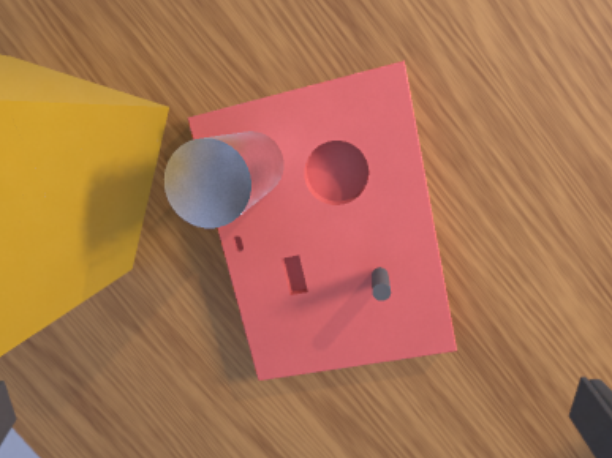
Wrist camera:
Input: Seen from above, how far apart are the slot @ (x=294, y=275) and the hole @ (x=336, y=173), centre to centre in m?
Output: 0.051
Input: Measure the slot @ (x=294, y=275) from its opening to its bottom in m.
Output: 0.006
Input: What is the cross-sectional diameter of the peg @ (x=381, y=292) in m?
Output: 0.008
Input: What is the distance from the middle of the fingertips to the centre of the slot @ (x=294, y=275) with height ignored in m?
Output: 0.026
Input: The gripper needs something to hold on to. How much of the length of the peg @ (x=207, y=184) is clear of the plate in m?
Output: 0.070
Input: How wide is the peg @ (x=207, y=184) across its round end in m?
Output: 0.029
